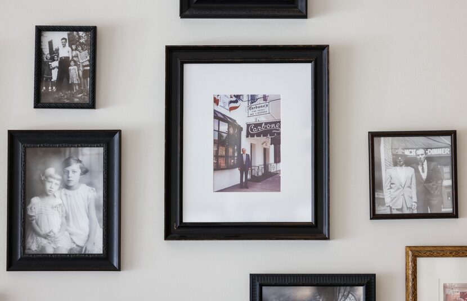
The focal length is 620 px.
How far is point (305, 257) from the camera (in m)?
0.963
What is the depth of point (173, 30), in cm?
97.1
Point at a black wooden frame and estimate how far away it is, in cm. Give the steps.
Position in the image: (176, 141)
Endpoints: (242, 237), (252, 47)
Size in pixels = sqrt((252 - 242)^2 + (237 - 47)^2) = 190 px
Actual size ≈ 29.7 cm
Depth = focal length * actual size / size in pixels = 620 * 29.7 / 190 = 96.9 cm
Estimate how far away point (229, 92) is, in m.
0.963
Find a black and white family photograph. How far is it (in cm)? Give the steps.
Position in the image: (64, 200)
Endpoints: (62, 252), (65, 147)
Size in pixels = sqrt((65 - 62)^2 + (252 - 147)^2) = 105 px
Actual size ≈ 16.4 cm
Depth = focal length * actual size / size in pixels = 620 * 16.4 / 105 = 96.8 cm
